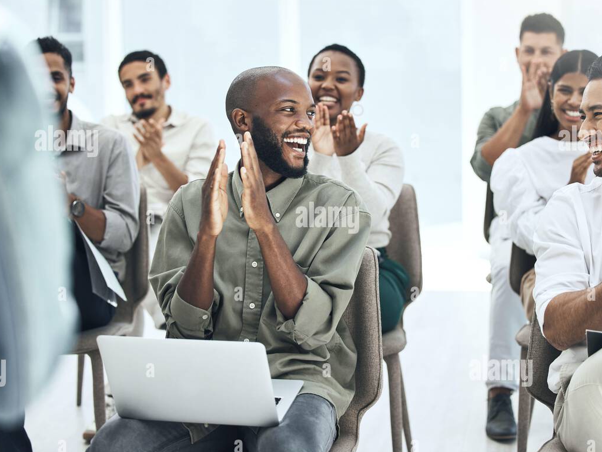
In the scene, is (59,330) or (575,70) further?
(575,70)

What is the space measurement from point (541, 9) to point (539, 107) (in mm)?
2717

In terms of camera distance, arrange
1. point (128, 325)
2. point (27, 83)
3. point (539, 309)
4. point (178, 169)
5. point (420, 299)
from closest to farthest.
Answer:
point (27, 83)
point (539, 309)
point (128, 325)
point (178, 169)
point (420, 299)

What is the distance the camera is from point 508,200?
103 inches

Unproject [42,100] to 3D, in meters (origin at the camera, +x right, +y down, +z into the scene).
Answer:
(-0.42, -0.20, 1.31)

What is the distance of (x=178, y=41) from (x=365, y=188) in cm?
401

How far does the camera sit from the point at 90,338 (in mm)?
2319

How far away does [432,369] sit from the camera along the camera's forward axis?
11.5ft

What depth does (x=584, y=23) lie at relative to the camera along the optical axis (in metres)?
5.27

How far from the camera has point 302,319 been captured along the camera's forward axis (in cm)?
154

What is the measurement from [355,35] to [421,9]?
504mm

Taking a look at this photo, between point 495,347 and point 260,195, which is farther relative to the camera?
point 495,347

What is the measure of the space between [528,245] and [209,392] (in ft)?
4.24

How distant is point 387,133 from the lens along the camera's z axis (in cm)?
591

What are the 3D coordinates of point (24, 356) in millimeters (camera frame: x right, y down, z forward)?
(-461, 218, 1347)

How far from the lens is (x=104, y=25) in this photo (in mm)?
6047

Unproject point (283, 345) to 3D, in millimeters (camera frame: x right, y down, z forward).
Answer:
(-37, 245, 1637)

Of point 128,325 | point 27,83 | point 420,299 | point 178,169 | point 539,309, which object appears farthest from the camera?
point 420,299

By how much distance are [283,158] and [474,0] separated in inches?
164

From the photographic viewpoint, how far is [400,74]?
5855 mm

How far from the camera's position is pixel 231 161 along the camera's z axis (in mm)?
6112

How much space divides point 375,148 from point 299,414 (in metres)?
1.48

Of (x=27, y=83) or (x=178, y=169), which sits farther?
(x=178, y=169)
